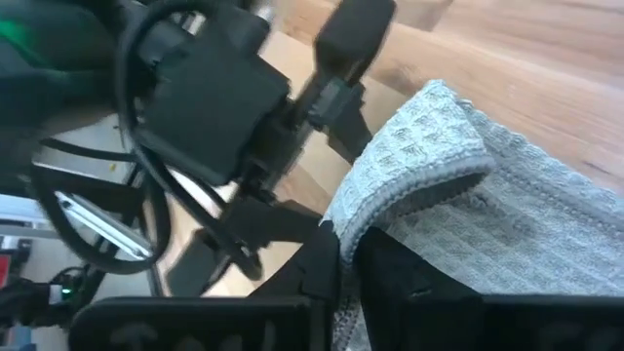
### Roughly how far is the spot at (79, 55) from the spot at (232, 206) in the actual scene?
3.6 inches

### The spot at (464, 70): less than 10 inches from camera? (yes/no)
yes

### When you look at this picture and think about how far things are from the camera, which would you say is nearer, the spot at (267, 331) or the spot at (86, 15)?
the spot at (267, 331)

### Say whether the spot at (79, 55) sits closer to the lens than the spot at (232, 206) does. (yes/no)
yes

